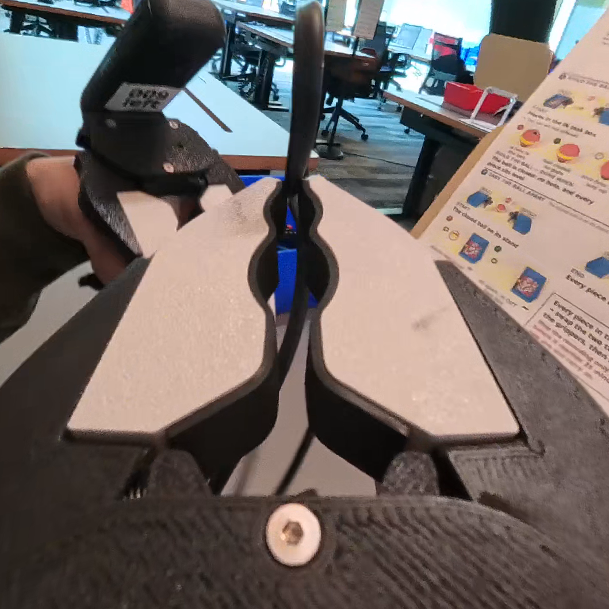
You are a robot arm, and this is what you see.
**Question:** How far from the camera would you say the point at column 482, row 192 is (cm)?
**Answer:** 47.6 cm

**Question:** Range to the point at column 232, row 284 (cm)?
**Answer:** 8.9 cm

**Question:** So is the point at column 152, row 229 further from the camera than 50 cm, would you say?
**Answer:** no

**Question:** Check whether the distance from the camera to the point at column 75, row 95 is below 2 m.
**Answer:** yes

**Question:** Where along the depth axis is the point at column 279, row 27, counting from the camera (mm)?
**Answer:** 4051 mm

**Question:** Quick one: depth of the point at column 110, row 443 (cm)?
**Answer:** 6.7 cm

